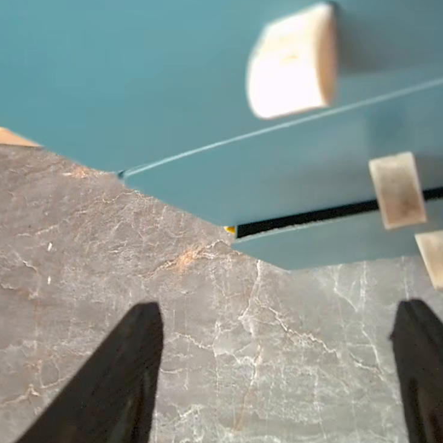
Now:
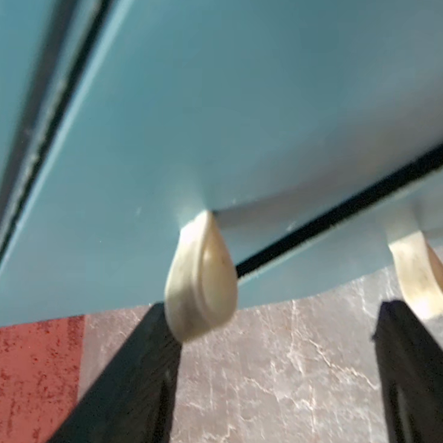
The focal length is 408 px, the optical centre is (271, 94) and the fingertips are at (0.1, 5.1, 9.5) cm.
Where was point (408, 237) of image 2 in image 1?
[436, 232]
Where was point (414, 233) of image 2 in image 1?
[442, 230]
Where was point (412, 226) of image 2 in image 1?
[442, 225]
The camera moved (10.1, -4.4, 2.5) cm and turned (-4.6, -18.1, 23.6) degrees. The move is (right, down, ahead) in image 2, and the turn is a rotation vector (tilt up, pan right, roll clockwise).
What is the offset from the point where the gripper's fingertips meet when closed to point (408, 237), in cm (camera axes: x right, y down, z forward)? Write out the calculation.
Match in image 1: (436, 232)
Lens distortion: small
Without the rotation = (436, 232) rotated by (4.6, 18.1, -23.6) degrees = (654, 101)
Shift in x = 654 - 408 = 246 px
Pixels from centre = 654 - 271 = 383 px
Depth = (focal length × move right - pixels from centre × move ahead) / shift = (408 × 10.1 - 383 × 2.5) / 246 = (4120.8 - 957.5) / 246 = 3163.3 / 246 = 12.9 cm
Right of the camera ≈ 4.3 cm
Down from the camera ≈ 4.2 cm
From the fingertips = (right, down, depth) - fingertips = (4.3, 4.2, 12.9) - (0.1, 5.1, 9.5) = (4.2, -0.9, 3.4) cm
Between the fingers? no
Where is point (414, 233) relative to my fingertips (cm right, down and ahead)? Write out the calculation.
Match in image 1: (442, 230)
Lens distortion: small
Without the rotation = (442, 230) rotated by (4.6, 18.1, -23.6) degrees = (662, 96)
Shift in x = 662 - 414 = 248 px
Pixels from centre = 662 - 271 = 391 px
Depth = (focal length × move right - pixels from centre × move ahead) / shift = (408 × 10.1 - 391 × 2.5) / 248 = (4120.8 - 977.5) / 248 = 3143.3 / 248 = 12.7 cm
Right of the camera ≈ 4.5 cm
Down from the camera ≈ 4.1 cm
From the fingertips = (right, down, depth) - fingertips = (4.5, 4.1, 12.7) - (0.1, 5.1, 9.5) = (4.4, -1.0, 3.2) cm
Between the fingers? no
